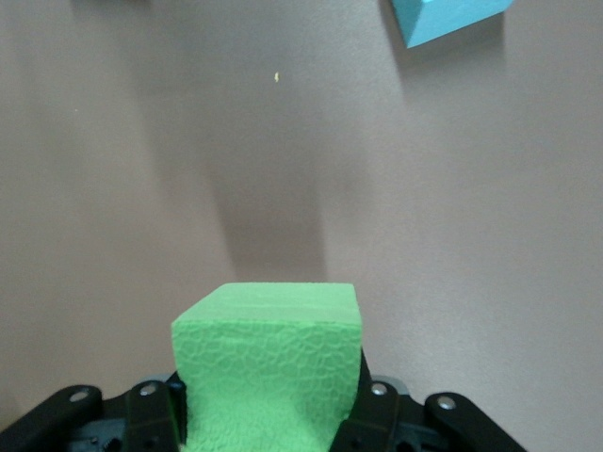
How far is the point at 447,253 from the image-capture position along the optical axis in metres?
0.241

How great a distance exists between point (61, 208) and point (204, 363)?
0.743 feet

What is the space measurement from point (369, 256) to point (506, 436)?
6.24 inches

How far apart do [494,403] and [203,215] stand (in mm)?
240

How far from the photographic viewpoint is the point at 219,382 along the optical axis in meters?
0.119

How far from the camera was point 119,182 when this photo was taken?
26.7 cm

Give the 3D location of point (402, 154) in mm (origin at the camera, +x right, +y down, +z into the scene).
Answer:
(64, -49, 237)

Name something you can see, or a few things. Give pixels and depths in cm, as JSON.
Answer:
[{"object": "green block", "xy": [271, 362], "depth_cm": 11.5}]

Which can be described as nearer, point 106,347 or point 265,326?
point 265,326

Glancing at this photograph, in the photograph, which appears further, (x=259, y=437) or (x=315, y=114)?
(x=315, y=114)

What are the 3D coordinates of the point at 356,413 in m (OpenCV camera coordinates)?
(0.014, 0.051, 0.101)

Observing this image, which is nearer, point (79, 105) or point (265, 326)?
point (265, 326)

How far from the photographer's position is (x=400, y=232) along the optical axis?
24.3cm

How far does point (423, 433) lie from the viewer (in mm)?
103

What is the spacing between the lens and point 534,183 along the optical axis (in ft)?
0.749

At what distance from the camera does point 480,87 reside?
226mm

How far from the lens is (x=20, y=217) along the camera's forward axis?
0.923ft

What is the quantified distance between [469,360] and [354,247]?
4.31 inches
